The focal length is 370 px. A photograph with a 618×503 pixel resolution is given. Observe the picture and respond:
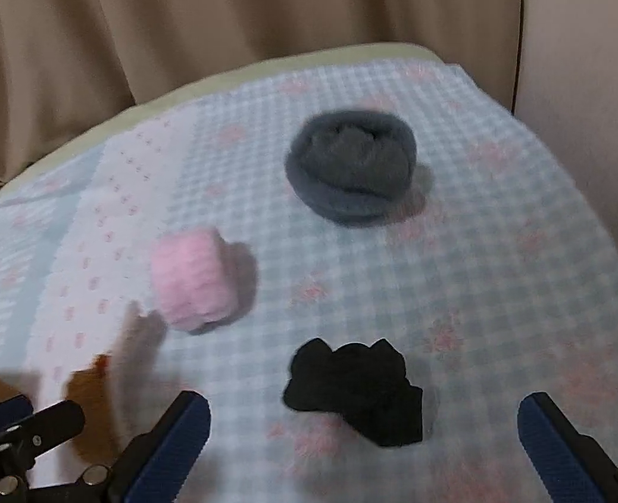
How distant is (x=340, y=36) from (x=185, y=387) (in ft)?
2.17

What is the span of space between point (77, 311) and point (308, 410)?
278 millimetres

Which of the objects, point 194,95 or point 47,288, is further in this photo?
point 194,95

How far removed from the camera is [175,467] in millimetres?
81

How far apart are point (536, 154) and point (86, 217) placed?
0.52 m

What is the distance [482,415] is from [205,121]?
0.47m

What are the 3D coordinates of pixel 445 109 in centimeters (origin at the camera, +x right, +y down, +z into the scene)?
(14.6, -16.3, 36.9)

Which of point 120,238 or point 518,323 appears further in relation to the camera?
point 120,238

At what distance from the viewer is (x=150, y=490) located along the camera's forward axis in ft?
0.22

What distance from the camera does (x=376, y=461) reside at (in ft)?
0.56

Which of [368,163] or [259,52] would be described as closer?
[368,163]

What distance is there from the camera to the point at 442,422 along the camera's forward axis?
0.573ft

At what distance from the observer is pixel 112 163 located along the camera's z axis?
48.8cm

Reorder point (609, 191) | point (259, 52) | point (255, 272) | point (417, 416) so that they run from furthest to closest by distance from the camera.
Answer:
point (259, 52) > point (609, 191) > point (255, 272) > point (417, 416)

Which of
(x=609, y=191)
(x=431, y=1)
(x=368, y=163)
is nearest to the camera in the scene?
(x=368, y=163)

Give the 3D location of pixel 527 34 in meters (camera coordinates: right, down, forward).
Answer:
(0.349, -0.386, 0.460)

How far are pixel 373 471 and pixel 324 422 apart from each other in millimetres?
40

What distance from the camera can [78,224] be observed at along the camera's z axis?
419mm

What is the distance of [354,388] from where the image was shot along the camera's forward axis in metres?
0.17

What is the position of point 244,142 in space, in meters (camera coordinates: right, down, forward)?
(-0.077, -0.128, 0.413)

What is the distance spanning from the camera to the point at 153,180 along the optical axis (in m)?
0.42

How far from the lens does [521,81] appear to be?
20.99 inches

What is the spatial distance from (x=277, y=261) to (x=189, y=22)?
58.1cm
